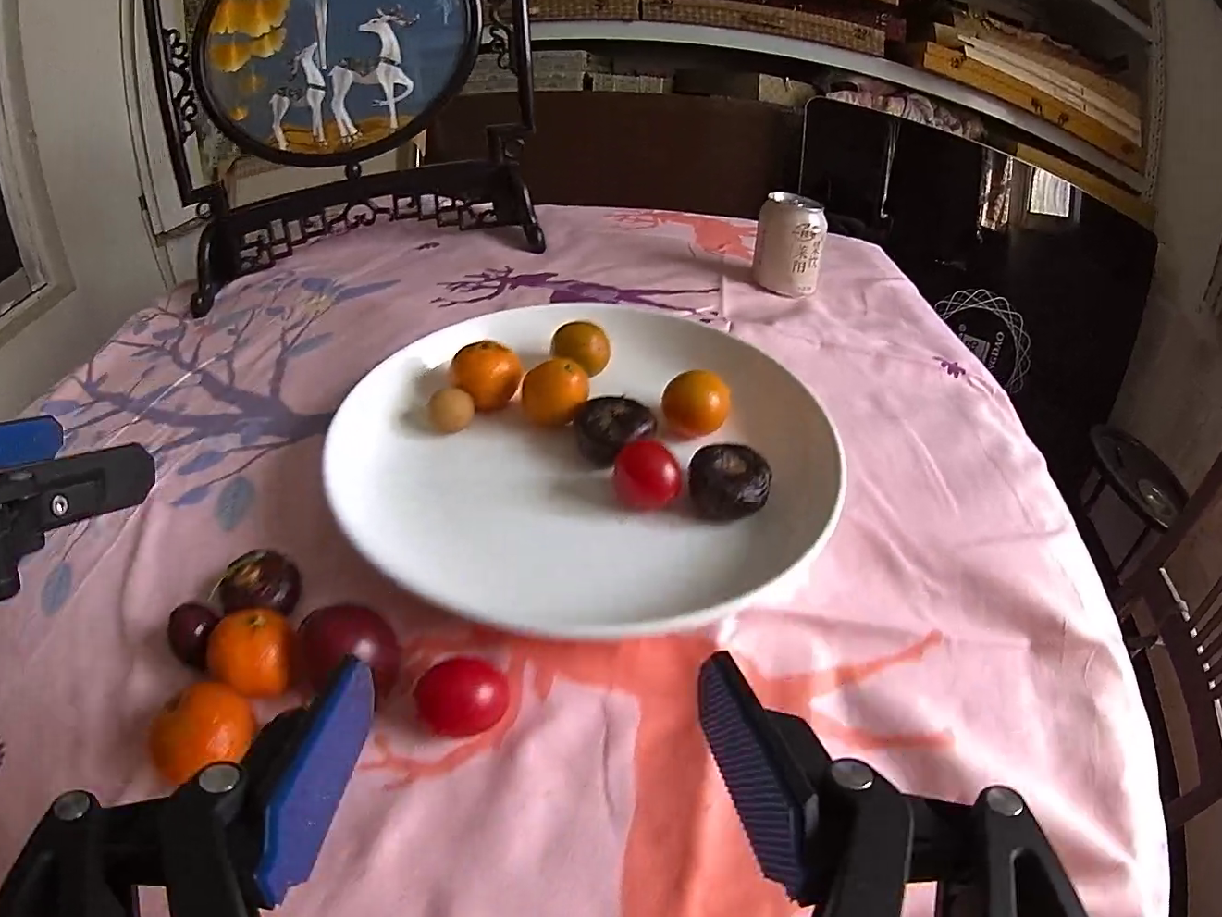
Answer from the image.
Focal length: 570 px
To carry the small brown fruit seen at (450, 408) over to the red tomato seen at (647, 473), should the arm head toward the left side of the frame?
No
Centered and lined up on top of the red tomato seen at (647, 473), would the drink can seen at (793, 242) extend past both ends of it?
Yes
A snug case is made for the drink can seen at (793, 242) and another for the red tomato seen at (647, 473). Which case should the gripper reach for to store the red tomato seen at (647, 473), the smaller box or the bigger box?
The smaller box
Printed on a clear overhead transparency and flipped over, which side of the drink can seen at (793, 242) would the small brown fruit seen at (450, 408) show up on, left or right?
Right
